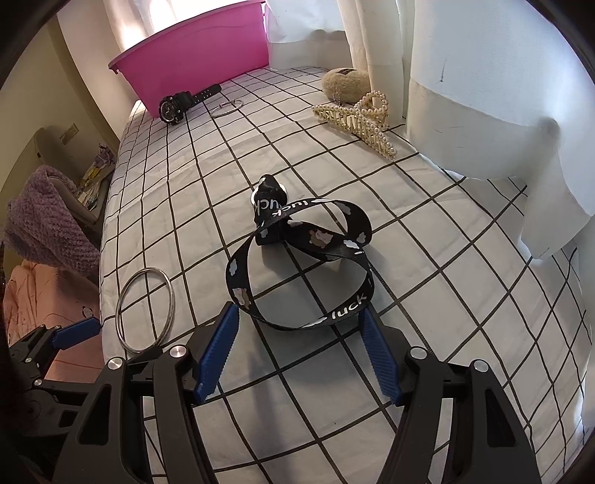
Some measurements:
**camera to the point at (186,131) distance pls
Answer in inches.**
Measured from the camera, the point at (186,131) is 10.8 in away.

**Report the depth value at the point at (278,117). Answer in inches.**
The camera sees the point at (278,117) at a depth of 9.4 in.

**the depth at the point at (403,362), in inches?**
The point at (403,362) lies at roughly 2.8 in from the camera.

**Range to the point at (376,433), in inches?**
In this image, the depth of the point at (376,433) is roughly 3.5 in.

